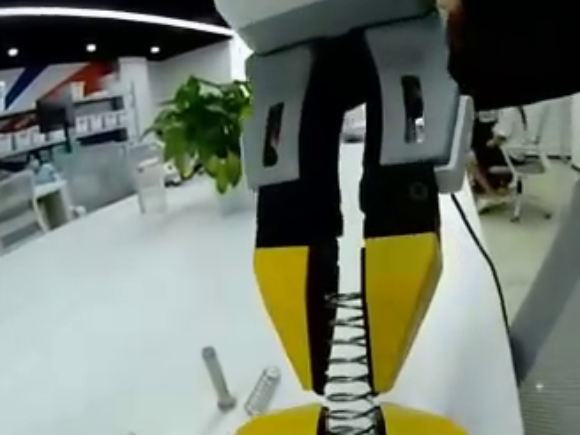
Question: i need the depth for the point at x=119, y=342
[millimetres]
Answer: 399

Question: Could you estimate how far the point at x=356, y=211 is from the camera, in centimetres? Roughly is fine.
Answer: 76

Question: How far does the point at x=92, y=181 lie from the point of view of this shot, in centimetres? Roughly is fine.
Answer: 298

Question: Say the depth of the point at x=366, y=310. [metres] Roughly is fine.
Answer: 0.10

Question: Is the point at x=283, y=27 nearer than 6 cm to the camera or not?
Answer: no

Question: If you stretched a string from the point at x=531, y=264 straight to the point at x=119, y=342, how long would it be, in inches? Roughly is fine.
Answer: 91

